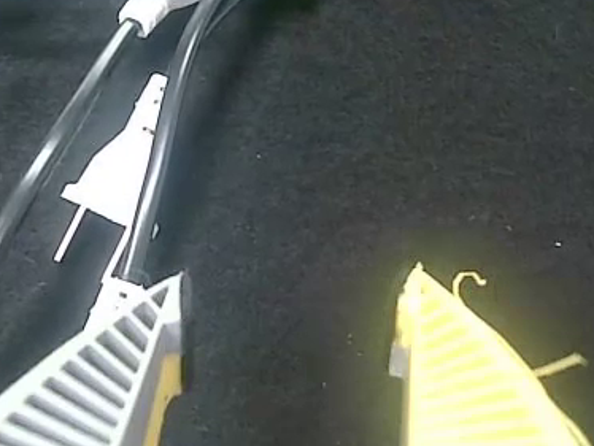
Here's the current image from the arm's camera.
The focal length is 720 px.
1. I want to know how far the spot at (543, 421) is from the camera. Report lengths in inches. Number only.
3.7
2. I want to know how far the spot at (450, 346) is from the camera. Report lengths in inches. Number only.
4.5
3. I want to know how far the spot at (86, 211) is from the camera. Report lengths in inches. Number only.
7.1
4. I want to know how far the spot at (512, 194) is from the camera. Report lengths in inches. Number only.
8.3
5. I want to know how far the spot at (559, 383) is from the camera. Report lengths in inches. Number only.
7.7
